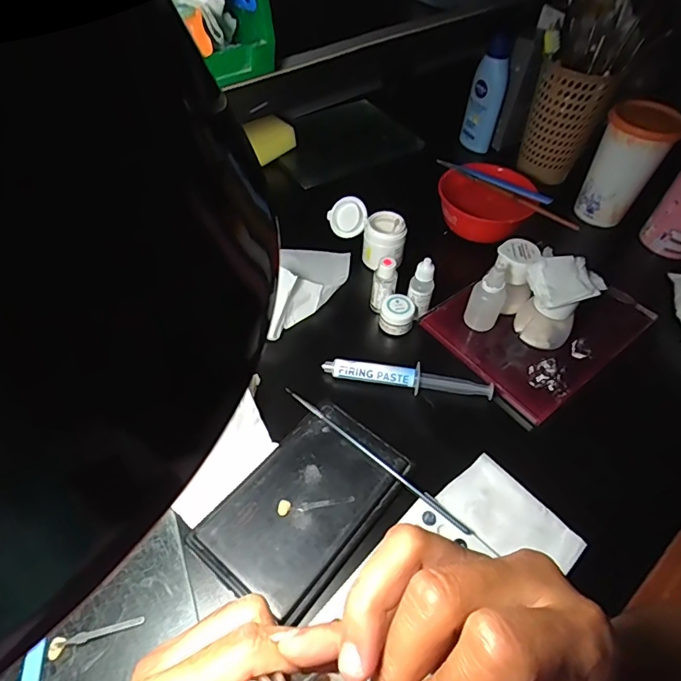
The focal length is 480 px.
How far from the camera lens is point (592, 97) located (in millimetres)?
542

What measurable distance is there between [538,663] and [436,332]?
1.124 feet

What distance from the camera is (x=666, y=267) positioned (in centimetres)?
53.2

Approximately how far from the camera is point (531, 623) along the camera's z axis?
15.0cm

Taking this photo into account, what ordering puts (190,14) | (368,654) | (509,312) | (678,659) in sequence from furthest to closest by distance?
1. (509,312)
2. (190,14)
3. (678,659)
4. (368,654)

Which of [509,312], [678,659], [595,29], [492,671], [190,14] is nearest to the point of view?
[492,671]

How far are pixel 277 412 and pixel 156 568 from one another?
0.146 metres

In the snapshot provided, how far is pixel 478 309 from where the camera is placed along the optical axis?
0.455 meters

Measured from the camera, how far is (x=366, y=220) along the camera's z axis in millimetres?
509

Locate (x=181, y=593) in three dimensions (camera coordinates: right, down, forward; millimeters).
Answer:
(-106, 170, 324)

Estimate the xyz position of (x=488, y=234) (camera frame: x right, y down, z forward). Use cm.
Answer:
(16.1, -11.5, 52.4)

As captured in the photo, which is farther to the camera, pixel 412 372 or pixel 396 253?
pixel 396 253

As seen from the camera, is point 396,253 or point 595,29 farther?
point 595,29

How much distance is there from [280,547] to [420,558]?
0.596 ft

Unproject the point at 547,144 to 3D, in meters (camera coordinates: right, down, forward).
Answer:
(0.258, -0.245, 0.604)

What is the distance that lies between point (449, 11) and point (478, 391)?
430 mm

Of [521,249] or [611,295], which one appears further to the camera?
[611,295]

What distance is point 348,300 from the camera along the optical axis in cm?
52.7

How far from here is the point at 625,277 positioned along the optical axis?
0.562m

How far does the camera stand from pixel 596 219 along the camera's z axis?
22.93 inches

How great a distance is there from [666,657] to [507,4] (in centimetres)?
64.7

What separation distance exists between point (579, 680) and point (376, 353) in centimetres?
36.8

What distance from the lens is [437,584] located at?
0.546 feet
